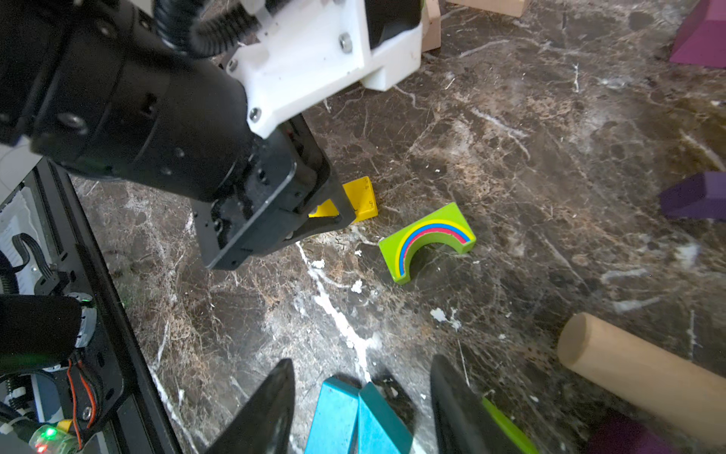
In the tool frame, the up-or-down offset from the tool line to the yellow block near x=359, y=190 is 1.9cm up.
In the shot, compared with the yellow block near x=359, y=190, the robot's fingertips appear lower.
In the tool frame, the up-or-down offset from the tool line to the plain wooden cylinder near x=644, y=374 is 2.6cm down.
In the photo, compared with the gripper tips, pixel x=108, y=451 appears lower.
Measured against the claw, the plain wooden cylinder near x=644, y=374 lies right.
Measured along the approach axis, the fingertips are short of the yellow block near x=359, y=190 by 13.3cm.
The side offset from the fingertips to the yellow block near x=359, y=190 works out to 0.3cm left.
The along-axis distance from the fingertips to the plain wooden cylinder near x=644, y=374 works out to 1.7cm.
